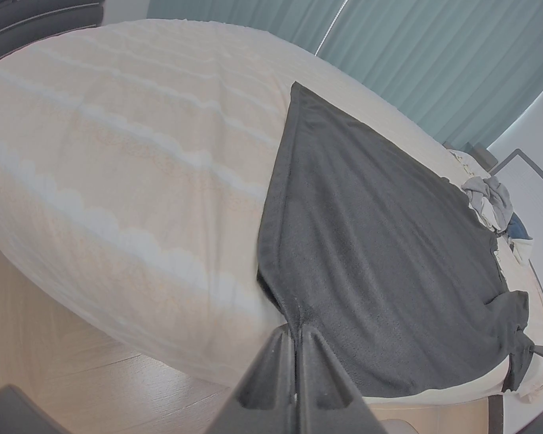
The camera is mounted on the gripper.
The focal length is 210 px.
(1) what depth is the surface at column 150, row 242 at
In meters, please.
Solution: 0.110
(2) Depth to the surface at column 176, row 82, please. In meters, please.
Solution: 0.212
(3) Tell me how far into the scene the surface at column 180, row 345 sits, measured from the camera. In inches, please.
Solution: 4.7
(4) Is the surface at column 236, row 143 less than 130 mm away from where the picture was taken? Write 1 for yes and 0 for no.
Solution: 0
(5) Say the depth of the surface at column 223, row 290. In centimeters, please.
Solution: 11.2
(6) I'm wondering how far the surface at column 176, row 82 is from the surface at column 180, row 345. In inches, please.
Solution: 10.6
